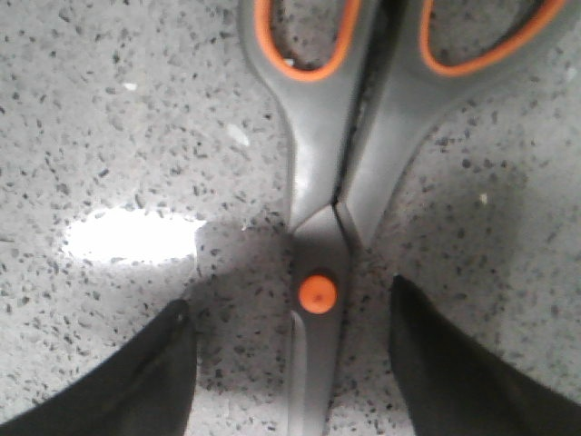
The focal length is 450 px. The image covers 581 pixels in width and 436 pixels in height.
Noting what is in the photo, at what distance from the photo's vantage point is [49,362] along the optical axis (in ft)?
0.425

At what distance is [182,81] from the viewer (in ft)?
0.381

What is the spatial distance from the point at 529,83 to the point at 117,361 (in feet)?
0.374

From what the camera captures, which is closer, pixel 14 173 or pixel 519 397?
pixel 519 397

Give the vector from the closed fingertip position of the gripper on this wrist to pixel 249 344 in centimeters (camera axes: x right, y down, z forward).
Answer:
(-1.4, 0.7, 1.0)

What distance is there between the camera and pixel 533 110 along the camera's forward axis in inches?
4.51

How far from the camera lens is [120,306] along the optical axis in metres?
0.126

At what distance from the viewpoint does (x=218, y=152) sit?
119 millimetres

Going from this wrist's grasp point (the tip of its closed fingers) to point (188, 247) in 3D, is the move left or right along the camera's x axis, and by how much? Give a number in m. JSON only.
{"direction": "left", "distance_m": 0.030}

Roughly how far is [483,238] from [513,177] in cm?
1.8

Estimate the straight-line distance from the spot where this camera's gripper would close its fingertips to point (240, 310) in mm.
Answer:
19

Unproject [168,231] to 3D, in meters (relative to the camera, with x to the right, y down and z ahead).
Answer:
(-0.033, 0.006, 0.123)

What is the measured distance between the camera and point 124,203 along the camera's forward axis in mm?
122

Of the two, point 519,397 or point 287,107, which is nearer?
point 519,397

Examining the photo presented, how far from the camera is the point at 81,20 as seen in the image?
0.376 feet

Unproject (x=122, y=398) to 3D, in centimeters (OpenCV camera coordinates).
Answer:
(-2.6, 3.0, 7.2)

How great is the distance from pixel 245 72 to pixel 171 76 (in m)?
0.019

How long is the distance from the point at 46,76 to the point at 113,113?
0.019 m

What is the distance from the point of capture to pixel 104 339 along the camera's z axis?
0.128 m

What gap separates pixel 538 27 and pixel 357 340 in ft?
0.295

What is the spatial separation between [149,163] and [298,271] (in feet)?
0.161

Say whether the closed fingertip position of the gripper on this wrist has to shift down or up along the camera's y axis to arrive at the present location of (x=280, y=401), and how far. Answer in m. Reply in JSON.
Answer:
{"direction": "down", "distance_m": 0.024}

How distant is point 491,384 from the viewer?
7.3cm

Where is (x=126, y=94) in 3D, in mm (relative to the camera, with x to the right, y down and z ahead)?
(-42, -29, 117)

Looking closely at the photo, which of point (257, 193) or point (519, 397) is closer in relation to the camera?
point (519, 397)
